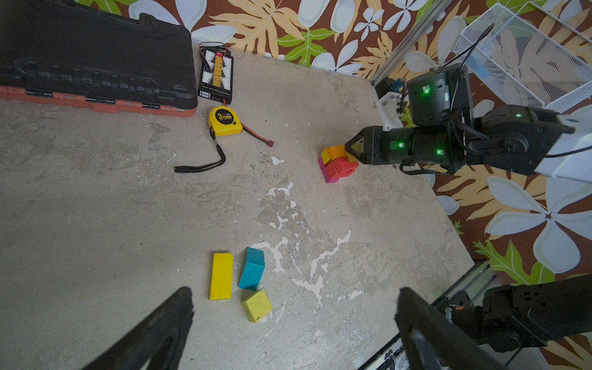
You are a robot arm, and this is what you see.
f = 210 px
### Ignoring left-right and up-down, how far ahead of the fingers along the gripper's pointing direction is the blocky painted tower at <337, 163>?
About 0.360 m.

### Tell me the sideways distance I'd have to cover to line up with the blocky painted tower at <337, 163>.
Right 0.099 m.

